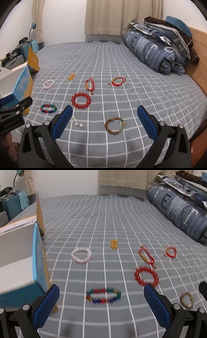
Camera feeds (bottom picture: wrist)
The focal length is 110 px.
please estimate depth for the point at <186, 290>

0.229 m

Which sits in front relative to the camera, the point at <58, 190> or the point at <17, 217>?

the point at <17, 217>

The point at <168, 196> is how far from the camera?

0.682 m

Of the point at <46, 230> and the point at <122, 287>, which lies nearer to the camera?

the point at <122, 287>

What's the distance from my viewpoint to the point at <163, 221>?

0.719 m

